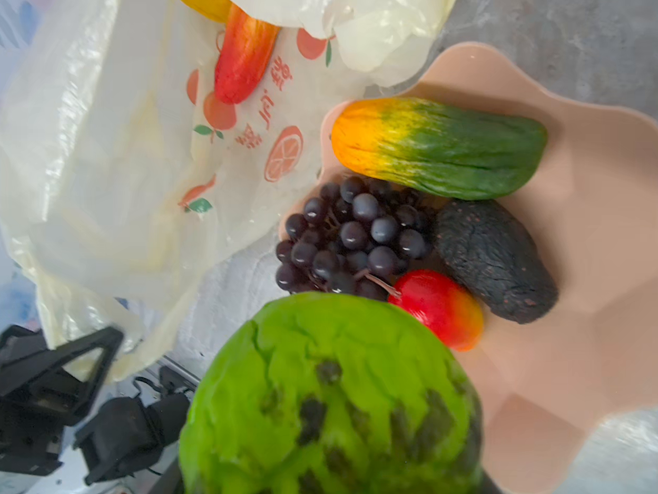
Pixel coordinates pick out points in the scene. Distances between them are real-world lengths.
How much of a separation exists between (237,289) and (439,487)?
0.421m

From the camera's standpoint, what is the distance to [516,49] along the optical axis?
244 mm

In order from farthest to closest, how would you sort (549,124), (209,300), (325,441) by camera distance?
(209,300) > (549,124) > (325,441)

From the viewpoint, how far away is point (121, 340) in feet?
0.936

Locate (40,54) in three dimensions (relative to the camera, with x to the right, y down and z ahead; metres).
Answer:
(-0.165, -0.102, 0.203)

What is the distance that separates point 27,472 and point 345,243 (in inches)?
11.30

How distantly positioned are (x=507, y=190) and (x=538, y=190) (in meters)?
0.032

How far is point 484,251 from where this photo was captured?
21.7 centimetres

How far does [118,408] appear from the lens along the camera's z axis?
461mm

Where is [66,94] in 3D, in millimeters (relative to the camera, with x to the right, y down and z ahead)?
(-147, -79, 198)

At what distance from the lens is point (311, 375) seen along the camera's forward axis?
0.066 m

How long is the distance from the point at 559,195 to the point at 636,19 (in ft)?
0.326

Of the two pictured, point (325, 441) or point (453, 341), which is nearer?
point (325, 441)

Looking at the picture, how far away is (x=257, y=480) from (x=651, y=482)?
28.2 centimetres

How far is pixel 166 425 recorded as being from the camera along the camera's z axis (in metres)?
0.487

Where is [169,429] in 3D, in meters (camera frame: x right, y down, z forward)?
(-0.223, 0.238, 0.488)

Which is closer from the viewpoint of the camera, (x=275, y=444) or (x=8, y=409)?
(x=275, y=444)

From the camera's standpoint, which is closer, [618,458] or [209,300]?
[618,458]

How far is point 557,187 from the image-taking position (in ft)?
0.708

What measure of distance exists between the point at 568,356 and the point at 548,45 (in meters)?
0.185

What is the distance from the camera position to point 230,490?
6.0 cm

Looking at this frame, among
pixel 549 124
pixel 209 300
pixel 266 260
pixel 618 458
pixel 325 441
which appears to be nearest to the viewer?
pixel 325 441

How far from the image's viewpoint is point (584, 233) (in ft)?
0.684
